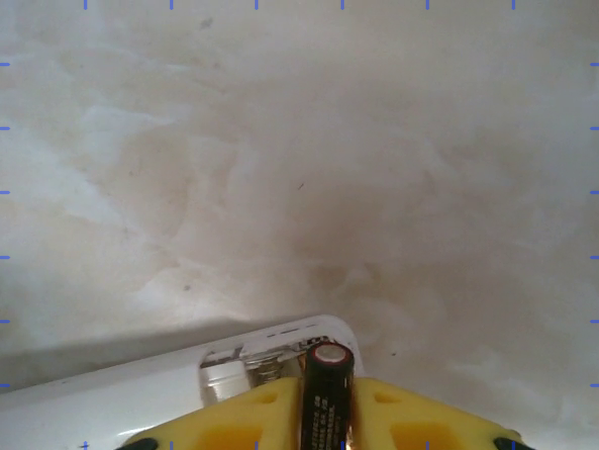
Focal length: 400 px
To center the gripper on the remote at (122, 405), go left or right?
Left.

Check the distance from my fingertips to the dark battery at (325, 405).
1.5 cm.

